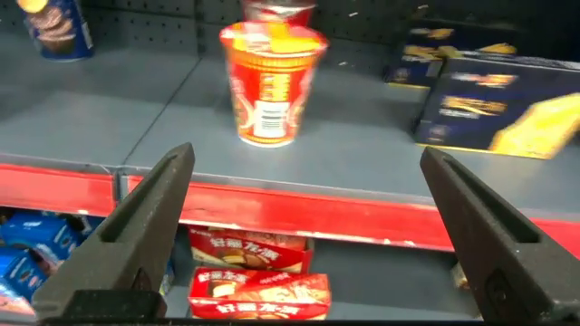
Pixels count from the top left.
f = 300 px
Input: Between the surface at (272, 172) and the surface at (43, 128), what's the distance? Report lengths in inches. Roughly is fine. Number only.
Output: 10
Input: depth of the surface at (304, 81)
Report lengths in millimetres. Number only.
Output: 290
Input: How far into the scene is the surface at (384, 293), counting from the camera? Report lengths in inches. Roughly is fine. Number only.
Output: 25
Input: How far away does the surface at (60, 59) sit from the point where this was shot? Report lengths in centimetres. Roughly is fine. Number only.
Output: 43
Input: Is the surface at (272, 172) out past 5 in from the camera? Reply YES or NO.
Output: YES
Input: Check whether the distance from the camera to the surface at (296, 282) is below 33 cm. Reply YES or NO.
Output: NO
